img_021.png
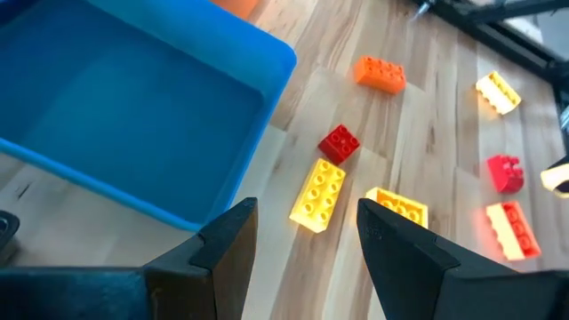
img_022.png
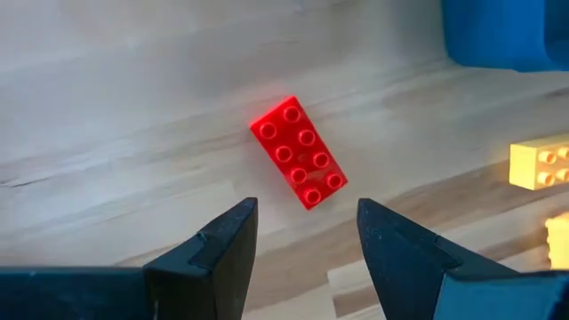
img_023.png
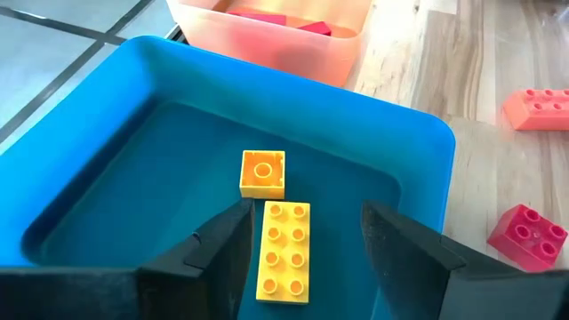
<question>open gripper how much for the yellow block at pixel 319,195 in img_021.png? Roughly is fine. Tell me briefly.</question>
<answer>0.03 m wide.</answer>
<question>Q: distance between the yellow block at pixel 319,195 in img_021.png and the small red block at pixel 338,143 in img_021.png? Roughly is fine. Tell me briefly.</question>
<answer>That's roughly 0.07 m.</answer>
